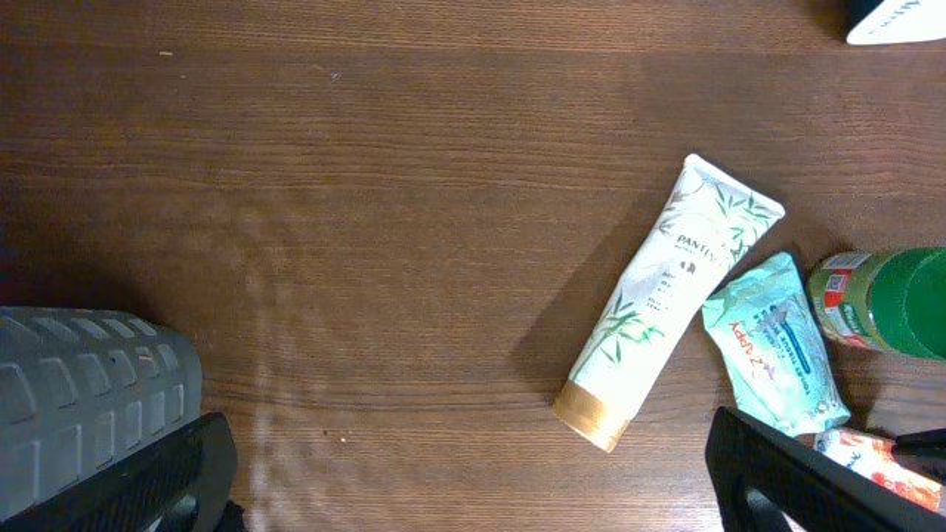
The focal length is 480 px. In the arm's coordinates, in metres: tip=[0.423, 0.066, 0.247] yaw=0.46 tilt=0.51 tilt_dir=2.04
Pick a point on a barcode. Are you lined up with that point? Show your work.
Barcode: pixel (846, 260)
Spot straight below the gripper: (475, 331)
Error right in the picture ≈ 0.258 m
Error up in the picture ≈ 0.053 m
Picture right, in the arm's axes = (cos(yaw), sin(yaw)) = (cos(0.46), sin(0.46)) = (0.896, 0.444)
Picture up, in the arm's axes = (-sin(yaw), cos(yaw)) = (-0.444, 0.896)
Move = error right * picture right + error up * picture up = 0.258 * (0.896, 0.444) + 0.053 * (-0.444, 0.896) = (0.208, 0.162) m
New position = tip + move = (0.423, 0.066) + (0.208, 0.162) = (0.631, 0.228) m
Length of the move = sqrt(0.208^2 + 0.162^2) = 0.264 m
Lined up (within 0.02 m)? 0.264 >= 0.02, so no
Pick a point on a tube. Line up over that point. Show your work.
Tube: pixel (717, 216)
Spot straight below the gripper: (475, 331)
Error right in the picture ≈ 0.167 m
Error up in the picture ≈ 0.082 m
Picture right, in the arm's axes = (cos(yaw), sin(yaw)) = (cos(0.46), sin(0.46)) = (0.896, 0.444)
Picture up, in the arm's axes = (-sin(yaw), cos(yaw)) = (-0.444, 0.896)
Move = error right * picture right + error up * picture up = 0.167 * (0.896, 0.444) + 0.082 * (-0.444, 0.896) = (0.113, 0.148) m
New position = tip + move = (0.423, 0.066) + (0.113, 0.148) = (0.536, 0.214) m
Length of the move = sqrt(0.113^2 + 0.148^2) = 0.186 m
Lined up before moving (within 0.02 m)? 0.186 >= 0.02, so no
